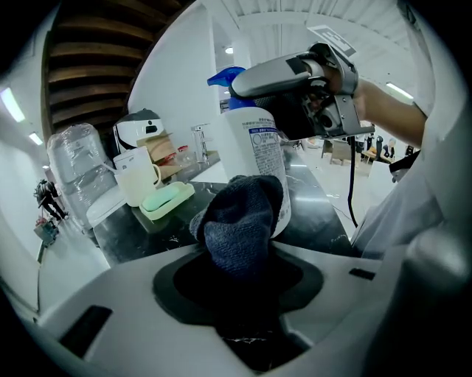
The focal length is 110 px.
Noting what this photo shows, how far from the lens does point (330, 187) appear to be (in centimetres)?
170.5

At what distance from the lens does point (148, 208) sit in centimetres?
18.9

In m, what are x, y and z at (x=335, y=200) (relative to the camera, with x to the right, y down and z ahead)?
(1.563, 0.207, 1.403)

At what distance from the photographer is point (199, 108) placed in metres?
1.020

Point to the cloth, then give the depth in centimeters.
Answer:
[242, 215], 8.3 centimeters

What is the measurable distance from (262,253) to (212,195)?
0.653 feet

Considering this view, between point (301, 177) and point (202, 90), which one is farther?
point (202, 90)

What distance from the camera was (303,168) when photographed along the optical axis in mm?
356

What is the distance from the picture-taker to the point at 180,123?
114.6cm

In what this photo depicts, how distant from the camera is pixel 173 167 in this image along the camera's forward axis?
0.823 m

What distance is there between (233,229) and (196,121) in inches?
53.49

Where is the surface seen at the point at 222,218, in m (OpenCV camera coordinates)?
(-0.011, 0.024, 0.083)

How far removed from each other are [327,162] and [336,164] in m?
0.327

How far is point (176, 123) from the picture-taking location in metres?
1.162

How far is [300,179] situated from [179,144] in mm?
1447

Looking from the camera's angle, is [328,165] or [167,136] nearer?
[167,136]

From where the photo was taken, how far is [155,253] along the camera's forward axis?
0.126m
